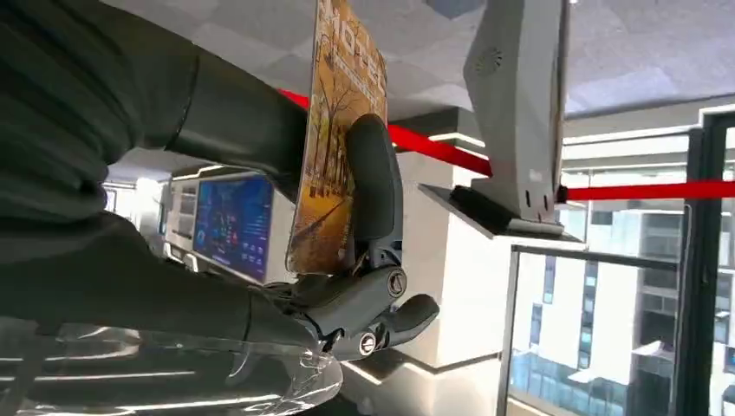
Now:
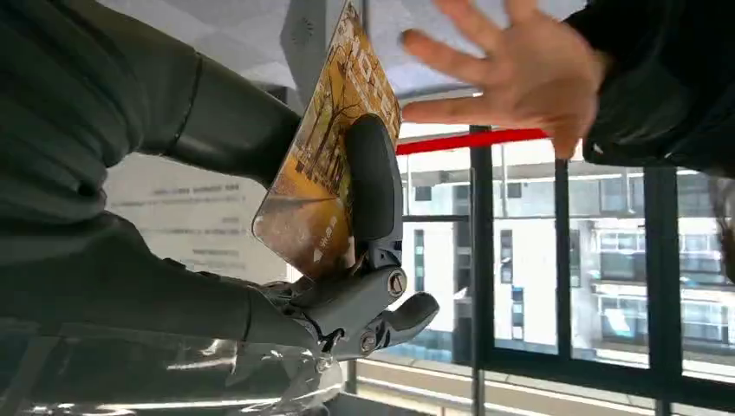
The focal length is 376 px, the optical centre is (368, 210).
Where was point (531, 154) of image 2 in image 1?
out of view
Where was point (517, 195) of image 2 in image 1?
out of view
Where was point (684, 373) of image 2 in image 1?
out of view
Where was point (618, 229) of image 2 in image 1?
out of view
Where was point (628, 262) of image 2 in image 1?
out of view
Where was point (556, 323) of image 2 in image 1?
out of view
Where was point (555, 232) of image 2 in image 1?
out of view
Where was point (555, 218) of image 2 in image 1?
out of view
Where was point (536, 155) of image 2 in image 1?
out of view
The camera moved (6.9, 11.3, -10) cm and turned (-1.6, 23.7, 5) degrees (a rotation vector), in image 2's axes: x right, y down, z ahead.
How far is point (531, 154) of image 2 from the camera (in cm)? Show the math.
Same point in image 1: out of view, so can't triangulate
Estimated depth ≈ 361.1 cm
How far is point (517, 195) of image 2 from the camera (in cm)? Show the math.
Same point in image 1: out of view, so can't triangulate
Estimated depth ≈ 363.6 cm
